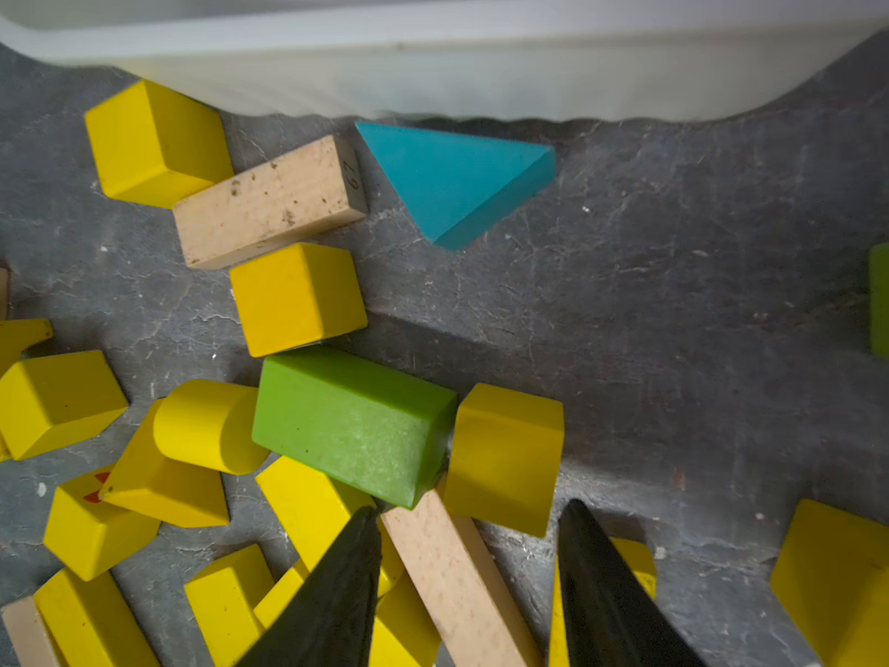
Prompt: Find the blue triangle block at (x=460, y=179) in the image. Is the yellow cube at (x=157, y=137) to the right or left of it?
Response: left

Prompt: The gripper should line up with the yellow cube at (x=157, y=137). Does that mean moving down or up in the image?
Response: up

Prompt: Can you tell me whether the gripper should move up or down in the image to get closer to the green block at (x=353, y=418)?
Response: up

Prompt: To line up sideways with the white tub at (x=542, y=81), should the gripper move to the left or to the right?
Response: right

